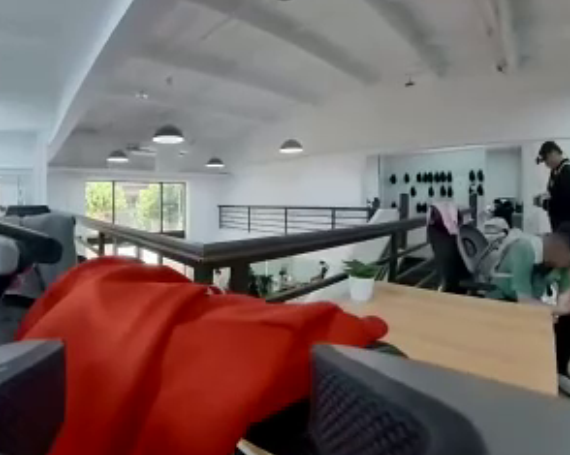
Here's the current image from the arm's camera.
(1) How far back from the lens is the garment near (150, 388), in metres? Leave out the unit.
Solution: 0.11
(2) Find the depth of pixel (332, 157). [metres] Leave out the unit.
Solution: 7.23
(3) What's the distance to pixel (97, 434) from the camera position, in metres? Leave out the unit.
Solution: 0.10
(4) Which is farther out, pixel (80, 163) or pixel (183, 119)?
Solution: pixel (183, 119)
